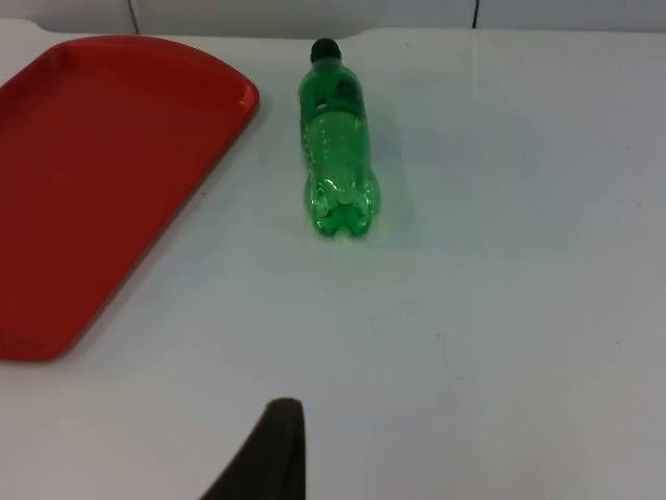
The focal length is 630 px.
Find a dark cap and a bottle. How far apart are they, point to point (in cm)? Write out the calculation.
Dark cap: at (325, 47), depth ≈ 62.3 cm
Bottle: at (343, 198), depth ≈ 47.8 cm
Offset across the image ≈ 16.4 cm
Depth offset = 62.3 - 47.8 = 14.5 cm
Distance = √(offset across the image² + depth offset²) = √(16.4² + 14.5²) = 21.9 cm
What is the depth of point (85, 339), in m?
0.461
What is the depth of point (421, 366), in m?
0.433
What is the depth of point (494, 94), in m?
0.630
